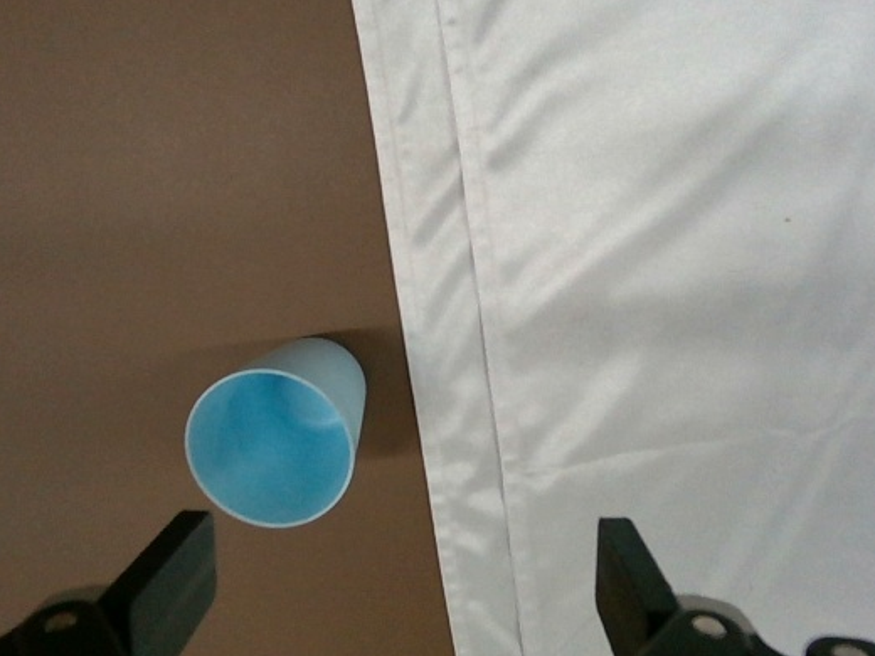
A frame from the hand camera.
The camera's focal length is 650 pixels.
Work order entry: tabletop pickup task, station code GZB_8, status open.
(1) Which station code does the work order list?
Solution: The work order lists station code GZB_8.
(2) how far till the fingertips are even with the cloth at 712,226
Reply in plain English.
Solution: Around 174 millimetres to go.
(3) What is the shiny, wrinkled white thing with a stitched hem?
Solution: A piece of white fabric
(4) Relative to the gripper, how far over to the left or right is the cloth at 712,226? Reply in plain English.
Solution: For the cloth at 712,226: 145 millimetres right.
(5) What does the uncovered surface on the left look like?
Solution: A plain, flat brown surface
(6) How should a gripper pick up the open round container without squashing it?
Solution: Grip its sides gently
